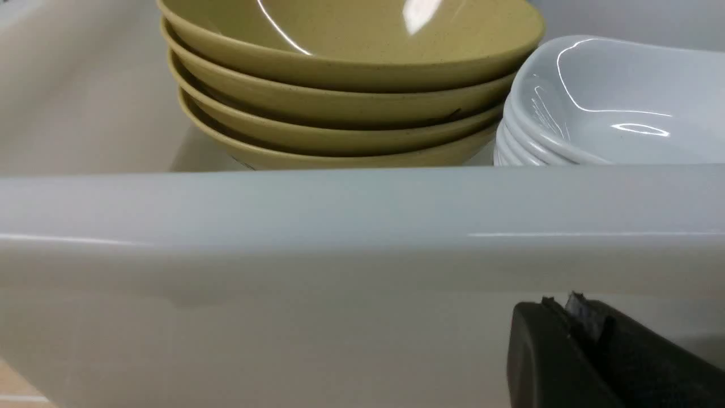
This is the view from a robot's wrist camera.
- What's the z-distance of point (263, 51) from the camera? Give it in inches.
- The photo places point (263, 51) at a depth of 9.4 inches.
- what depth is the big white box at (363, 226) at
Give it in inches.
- Looking through the camera, the big white box at (363, 226) is about 5.0 inches away.
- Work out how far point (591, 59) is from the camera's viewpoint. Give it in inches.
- Point (591, 59) sits 9.8 inches from the camera.
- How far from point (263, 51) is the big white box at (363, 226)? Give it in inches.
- From the big white box at (363, 226) to point (263, 51) it is 5.6 inches.
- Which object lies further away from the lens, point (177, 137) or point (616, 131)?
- Between point (616, 131) and point (177, 137), the one that lies farther from the camera is point (177, 137).
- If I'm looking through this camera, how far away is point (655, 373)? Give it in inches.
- From the viewpoint of this photo, point (655, 373) is 3.4 inches away.
